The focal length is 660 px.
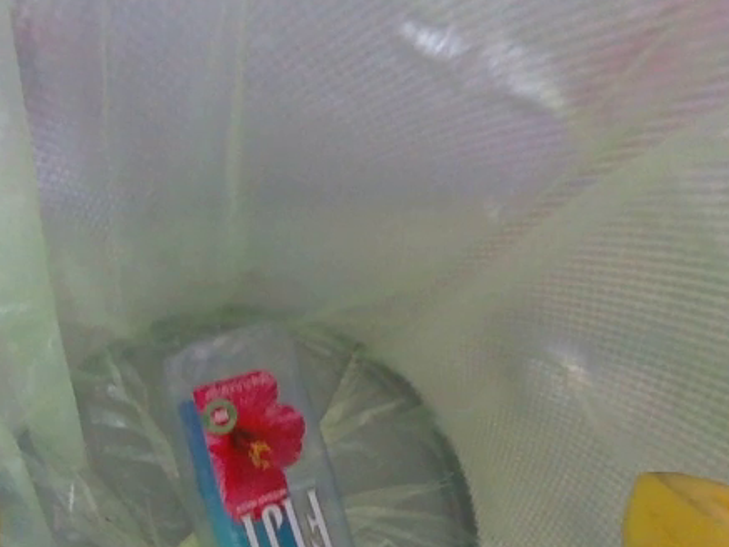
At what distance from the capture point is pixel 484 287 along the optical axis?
21.9 centimetres

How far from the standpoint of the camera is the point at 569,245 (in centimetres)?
18.1

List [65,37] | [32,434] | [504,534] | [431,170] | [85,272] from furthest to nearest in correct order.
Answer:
[504,534] > [32,434] > [85,272] > [431,170] > [65,37]

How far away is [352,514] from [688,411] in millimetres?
163

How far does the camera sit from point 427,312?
0.832 ft

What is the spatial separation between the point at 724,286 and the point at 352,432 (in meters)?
0.192

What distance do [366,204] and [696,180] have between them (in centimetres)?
9.0

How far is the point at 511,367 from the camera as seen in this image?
0.241m

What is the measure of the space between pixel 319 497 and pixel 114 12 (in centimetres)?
21.8

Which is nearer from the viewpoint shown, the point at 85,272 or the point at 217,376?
the point at 85,272

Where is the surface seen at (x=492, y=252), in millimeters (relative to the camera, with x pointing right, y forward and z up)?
(38, 202, 6)

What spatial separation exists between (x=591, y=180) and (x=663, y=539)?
0.095 metres

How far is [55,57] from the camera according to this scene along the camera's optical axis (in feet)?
0.413

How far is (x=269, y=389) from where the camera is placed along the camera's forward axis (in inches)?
11.13

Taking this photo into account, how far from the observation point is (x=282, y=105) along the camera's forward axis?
0.161 m

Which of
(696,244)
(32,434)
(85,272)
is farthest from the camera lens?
(32,434)

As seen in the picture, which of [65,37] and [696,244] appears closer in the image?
[65,37]

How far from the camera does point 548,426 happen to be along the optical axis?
238 mm

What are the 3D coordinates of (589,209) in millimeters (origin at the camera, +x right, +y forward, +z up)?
(55, 168, 16)

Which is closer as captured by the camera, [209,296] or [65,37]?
[65,37]

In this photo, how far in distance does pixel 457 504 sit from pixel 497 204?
17.4 centimetres

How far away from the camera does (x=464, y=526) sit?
303 mm

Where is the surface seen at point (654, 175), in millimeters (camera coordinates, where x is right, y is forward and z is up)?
(64, 150, 22)
